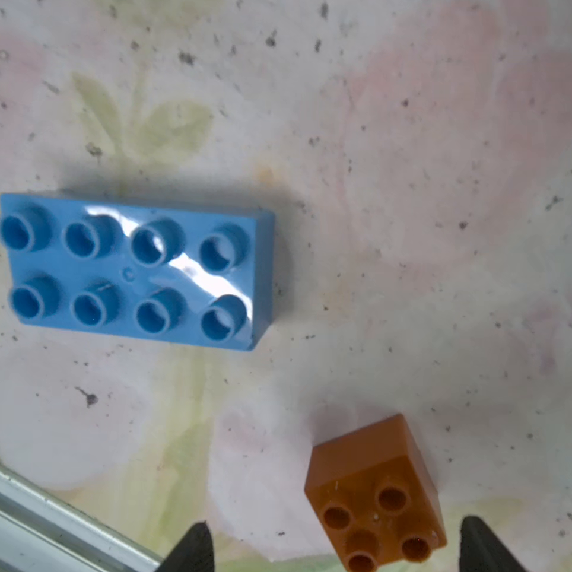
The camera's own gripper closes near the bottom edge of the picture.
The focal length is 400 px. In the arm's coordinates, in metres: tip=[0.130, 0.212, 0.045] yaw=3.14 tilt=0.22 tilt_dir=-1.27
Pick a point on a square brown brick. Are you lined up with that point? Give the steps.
Square brown brick: pixel (375, 499)
Spot straight below the gripper: (337, 500)
Error right in the picture ≈ 0.011 m
Error up in the picture ≈ 0.003 m
Picture right, in the arm's axes = (cos(yaw), sin(yaw)) = (cos(3.14), sin(3.14)) = (-1.000, 0.002)
Picture up, in the arm's axes = (-sin(yaw), cos(yaw)) = (-0.002, -1.000)
Move = error right × picture right + error up × picture up = 0.011 × (-1.000, 0.002) + 0.003 × (-0.002, -1.000) = (-0.011, -0.003) m
New position = tip + move = (0.130, 0.212) + (-0.011, -0.003) = (0.119, 0.209) m
Length of the move = √((-0.011)² + (-0.003)²) = 0.011 m
Lined up (within 0.02 m)? 0.011 < 0.02, so yes
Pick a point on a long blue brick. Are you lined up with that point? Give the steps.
Long blue brick: pixel (138, 267)
Spot straight below the gripper: (337, 500)
Error right in the picture ≈ -0.049 m
Error up in the picture ≈ 0.060 m
Picture right, in the arm's axes = (cos(yaw), sin(yaw)) = (cos(3.14), sin(3.14)) = (-1.000, 0.002)
Picture up, in the arm's axes = (-sin(yaw), cos(yaw)) = (-0.002, -1.000)
Move = error right × picture right + error up × picture up = -0.049 × (-1.000, 0.002) + 0.060 × (-0.002, -1.000) = (0.049, -0.060) m
New position = tip + move = (0.130, 0.212) + (0.049, -0.060) = (0.179, 0.152) m
Length of the move = √(0.049² + (-0.060)²) = 0.077 m
Lined up (within 0.02 m)? 0.077 ≥ 0.02, so no
